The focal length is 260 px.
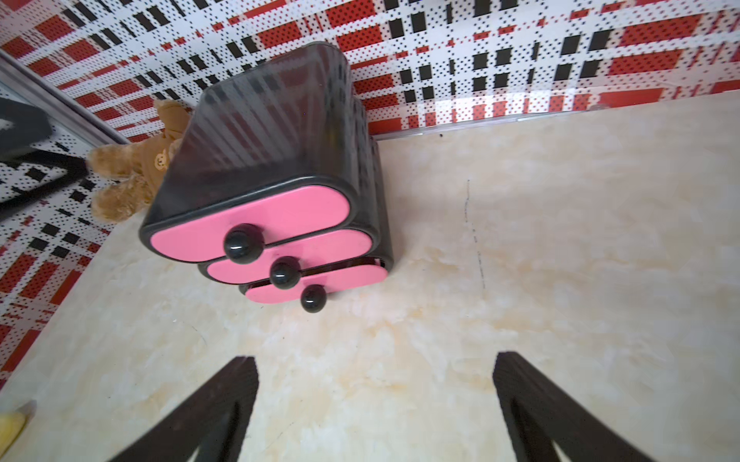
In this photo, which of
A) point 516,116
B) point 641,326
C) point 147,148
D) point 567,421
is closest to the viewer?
point 567,421

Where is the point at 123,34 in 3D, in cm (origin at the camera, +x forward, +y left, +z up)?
(41.0, 39.2, 28.6)

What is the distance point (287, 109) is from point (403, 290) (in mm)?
226

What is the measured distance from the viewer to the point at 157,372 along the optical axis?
1.195 feet

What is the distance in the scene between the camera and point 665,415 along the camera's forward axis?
204 millimetres

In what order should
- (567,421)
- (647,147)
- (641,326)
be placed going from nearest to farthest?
(567,421) < (641,326) < (647,147)

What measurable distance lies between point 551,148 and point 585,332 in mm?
233

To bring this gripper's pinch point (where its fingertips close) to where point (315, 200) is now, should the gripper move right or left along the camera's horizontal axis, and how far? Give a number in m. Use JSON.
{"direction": "left", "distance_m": 0.045}

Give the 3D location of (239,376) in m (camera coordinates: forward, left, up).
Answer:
(0.091, 0.046, -0.049)

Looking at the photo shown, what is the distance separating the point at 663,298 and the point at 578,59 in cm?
28.3

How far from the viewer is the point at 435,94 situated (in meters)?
0.411

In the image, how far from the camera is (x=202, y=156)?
0.258m

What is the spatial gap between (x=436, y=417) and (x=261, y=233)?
226mm

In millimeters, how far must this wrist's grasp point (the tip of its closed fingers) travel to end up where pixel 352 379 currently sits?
216

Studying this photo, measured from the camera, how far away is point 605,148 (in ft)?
1.105

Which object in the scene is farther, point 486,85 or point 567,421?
point 486,85

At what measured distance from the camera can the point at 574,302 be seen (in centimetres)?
25.8

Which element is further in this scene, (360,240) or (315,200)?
(360,240)

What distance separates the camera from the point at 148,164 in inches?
19.79

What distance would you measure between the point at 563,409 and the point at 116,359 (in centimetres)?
56.9

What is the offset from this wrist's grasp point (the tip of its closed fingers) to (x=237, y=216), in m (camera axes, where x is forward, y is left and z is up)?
(0.117, 0.110, 0.059)

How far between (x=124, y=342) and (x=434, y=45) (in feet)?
2.061

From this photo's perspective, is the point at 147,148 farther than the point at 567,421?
Yes

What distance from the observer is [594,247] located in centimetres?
27.7

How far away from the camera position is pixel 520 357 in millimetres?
94

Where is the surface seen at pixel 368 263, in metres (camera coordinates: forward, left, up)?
(0.283, 0.002, -0.036)

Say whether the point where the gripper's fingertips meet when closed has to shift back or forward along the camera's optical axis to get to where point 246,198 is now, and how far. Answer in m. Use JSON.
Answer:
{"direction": "forward", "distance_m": 0.109}
